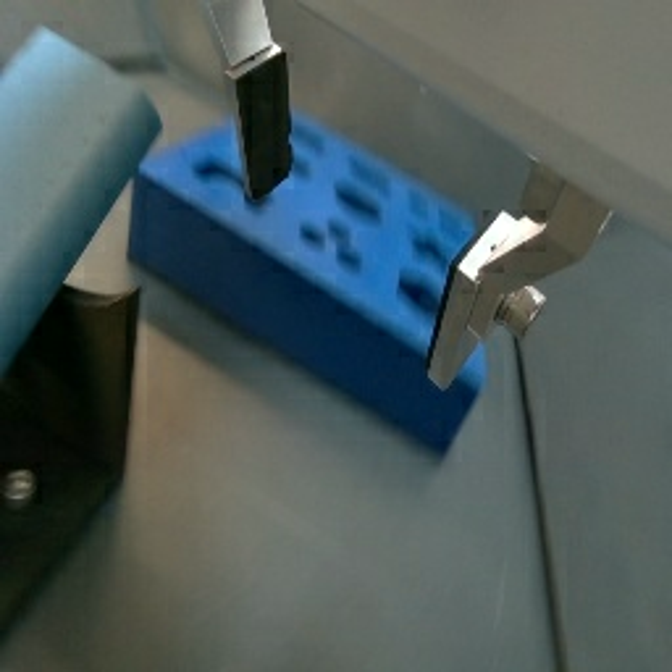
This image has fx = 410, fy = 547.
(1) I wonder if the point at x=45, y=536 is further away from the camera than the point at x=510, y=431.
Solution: Nope
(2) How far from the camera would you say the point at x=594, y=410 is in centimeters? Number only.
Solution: 28.6
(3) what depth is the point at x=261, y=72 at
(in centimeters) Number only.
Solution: 13.6
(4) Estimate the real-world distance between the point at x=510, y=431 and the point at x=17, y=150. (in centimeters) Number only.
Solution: 31.2
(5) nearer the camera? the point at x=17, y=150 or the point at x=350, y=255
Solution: point at x=17, y=150
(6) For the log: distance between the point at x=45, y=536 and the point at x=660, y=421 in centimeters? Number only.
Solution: 32.8
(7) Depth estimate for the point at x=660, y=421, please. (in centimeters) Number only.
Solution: 25.4
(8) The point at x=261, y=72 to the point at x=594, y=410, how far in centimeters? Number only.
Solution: 27.9
